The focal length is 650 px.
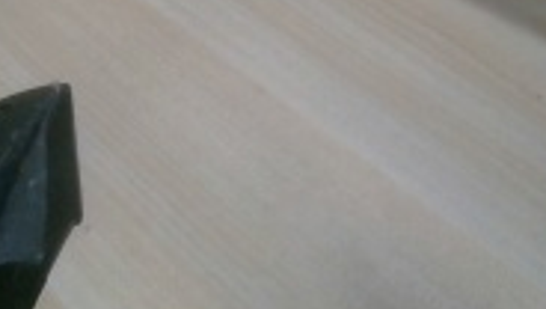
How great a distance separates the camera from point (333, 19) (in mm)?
202

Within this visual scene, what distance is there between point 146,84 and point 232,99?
29 millimetres

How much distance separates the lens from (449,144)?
6.90 inches

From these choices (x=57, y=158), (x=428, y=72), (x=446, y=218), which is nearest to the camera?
(x=57, y=158)

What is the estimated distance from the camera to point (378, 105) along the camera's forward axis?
0.605 feet

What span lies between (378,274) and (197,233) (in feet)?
0.158

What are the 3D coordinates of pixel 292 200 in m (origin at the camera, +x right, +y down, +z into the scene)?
(0.005, 0.012, 0.175)

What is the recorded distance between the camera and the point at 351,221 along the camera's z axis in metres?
0.170

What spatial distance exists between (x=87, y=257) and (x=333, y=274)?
66 millimetres

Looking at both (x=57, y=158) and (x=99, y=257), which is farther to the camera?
(x=99, y=257)

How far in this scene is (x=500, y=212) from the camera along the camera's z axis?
0.540 ft

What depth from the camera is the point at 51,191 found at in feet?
0.295

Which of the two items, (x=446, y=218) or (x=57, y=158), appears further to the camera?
(x=446, y=218)

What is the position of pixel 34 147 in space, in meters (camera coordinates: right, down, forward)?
(-0.031, -0.001, 0.083)

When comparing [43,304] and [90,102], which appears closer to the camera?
[43,304]

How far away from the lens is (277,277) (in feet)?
0.544

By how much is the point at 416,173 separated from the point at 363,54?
1.66 inches

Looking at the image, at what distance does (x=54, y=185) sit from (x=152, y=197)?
3.63 inches

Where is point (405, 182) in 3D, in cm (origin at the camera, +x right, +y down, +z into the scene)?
(3.5, 0.7, 17.2)

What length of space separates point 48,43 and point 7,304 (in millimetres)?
157

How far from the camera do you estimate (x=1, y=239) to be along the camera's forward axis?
75 mm

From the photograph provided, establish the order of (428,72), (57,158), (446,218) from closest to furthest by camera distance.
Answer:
(57,158)
(446,218)
(428,72)

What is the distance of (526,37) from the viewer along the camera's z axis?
187 millimetres
